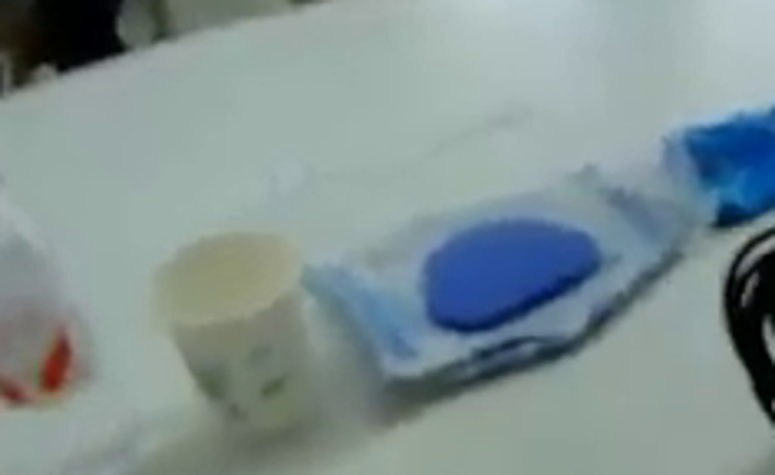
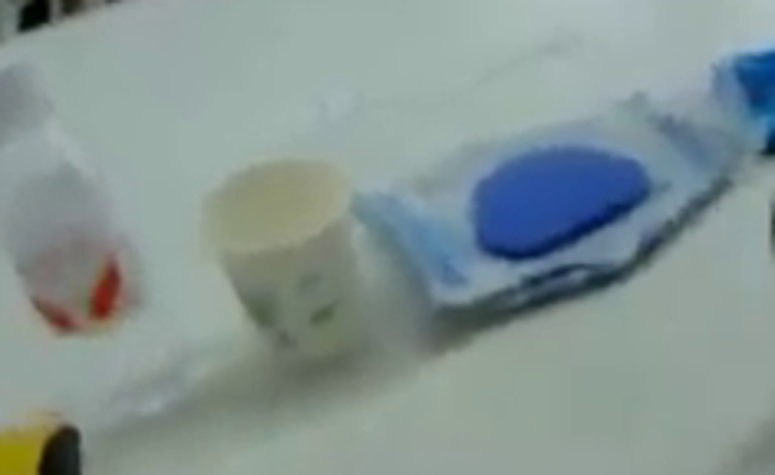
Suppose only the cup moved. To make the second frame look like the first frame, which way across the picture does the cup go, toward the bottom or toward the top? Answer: toward the bottom
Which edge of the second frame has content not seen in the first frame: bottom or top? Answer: bottom
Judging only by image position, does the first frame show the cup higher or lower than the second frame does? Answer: lower
